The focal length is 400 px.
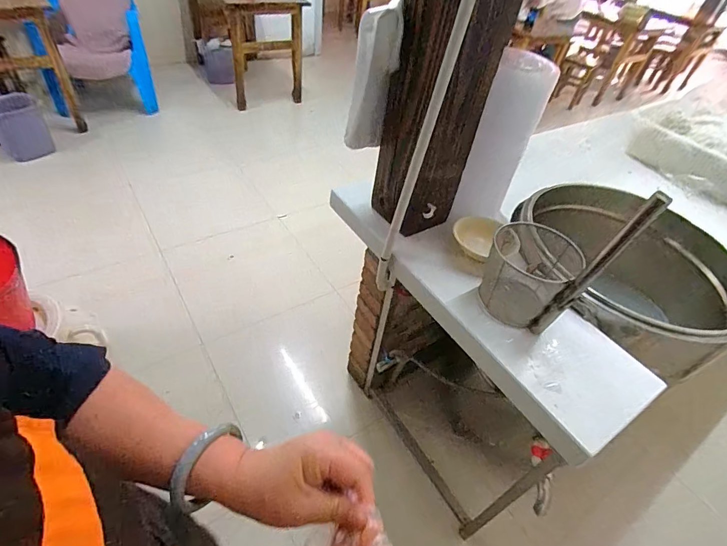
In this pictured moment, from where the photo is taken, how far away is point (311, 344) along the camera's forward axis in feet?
6.148

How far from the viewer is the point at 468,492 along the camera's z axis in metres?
1.314

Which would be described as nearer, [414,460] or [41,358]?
[41,358]

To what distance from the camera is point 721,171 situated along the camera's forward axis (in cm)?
123.6

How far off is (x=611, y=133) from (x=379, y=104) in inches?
41.51

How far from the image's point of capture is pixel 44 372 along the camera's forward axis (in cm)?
30.0

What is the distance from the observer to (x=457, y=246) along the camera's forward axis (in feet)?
2.937

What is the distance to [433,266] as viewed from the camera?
889 millimetres

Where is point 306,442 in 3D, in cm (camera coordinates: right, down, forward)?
(-4.6, 13.6, 32.0)

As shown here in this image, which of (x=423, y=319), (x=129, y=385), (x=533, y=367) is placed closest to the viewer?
(x=129, y=385)

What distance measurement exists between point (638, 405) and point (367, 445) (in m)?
1.010

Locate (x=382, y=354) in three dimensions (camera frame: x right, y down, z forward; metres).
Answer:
(0.067, 0.287, 1.391)

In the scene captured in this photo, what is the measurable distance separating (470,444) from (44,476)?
4.443 ft

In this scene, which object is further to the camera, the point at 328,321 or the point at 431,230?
the point at 328,321

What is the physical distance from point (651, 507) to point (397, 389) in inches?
37.49

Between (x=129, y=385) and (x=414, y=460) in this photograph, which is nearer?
(x=129, y=385)

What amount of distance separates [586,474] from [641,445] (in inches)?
10.54

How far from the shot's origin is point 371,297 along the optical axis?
1203mm

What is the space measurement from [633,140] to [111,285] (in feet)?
6.768

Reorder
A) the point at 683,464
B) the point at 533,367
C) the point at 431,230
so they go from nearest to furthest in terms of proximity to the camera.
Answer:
the point at 533,367
the point at 431,230
the point at 683,464

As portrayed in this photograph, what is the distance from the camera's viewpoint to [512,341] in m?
0.767

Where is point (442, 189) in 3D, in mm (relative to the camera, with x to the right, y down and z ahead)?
(180, -189, 901)

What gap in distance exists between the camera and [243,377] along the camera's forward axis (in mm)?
1807
